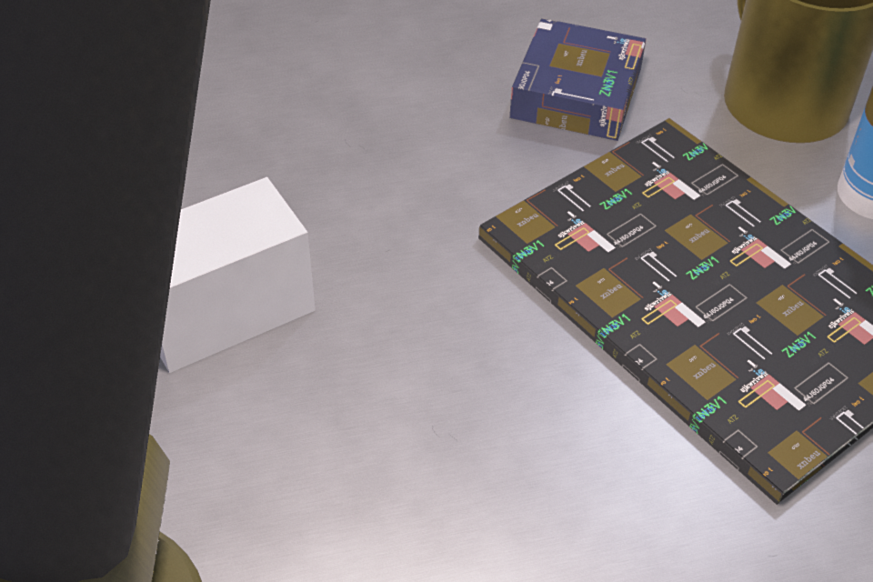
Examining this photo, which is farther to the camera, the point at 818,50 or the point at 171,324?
the point at 818,50

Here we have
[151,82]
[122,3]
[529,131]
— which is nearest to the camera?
[122,3]

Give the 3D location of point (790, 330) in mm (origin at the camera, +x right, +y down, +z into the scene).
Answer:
(203, 23, 697)

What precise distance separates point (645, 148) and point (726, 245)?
0.10 metres

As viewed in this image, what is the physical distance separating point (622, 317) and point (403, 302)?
0.425 ft

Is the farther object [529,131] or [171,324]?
[529,131]

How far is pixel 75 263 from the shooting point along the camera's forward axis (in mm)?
321

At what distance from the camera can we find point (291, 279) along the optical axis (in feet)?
2.25

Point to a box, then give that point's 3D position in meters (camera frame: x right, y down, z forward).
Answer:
(577, 78), at (0.096, -0.143, 0.820)

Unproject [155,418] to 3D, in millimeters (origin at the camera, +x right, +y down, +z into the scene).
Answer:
(-154, 70, 665)

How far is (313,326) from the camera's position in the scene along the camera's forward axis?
2.330 feet

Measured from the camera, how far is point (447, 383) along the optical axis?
684 millimetres

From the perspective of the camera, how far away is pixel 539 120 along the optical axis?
0.83 metres

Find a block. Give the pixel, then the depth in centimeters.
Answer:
(235,273), 65.9 centimeters

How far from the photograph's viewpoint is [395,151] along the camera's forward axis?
0.81 meters

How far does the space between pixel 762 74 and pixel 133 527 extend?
1.702ft

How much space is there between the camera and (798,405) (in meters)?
0.66

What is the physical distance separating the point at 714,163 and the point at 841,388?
188mm

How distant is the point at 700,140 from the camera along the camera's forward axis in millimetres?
805
